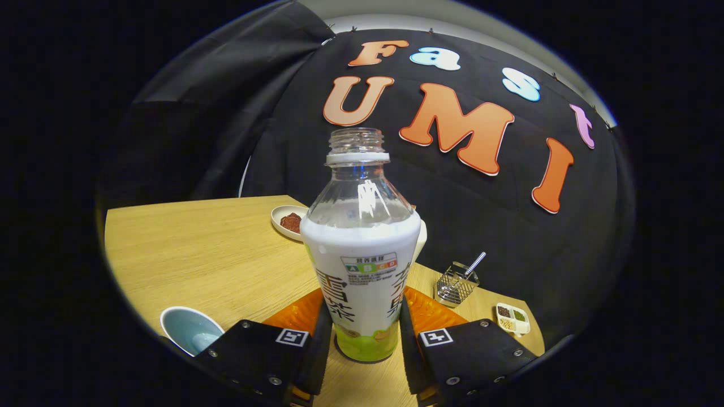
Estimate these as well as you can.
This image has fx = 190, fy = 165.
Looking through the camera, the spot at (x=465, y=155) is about 463 millimetres away.
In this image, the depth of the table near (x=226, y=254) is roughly 269 millimetres.
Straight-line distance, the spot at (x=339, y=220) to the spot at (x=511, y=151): 596 millimetres.
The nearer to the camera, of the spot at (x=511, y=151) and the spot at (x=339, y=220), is the spot at (x=339, y=220).
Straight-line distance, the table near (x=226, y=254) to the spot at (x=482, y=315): 599 millimetres.
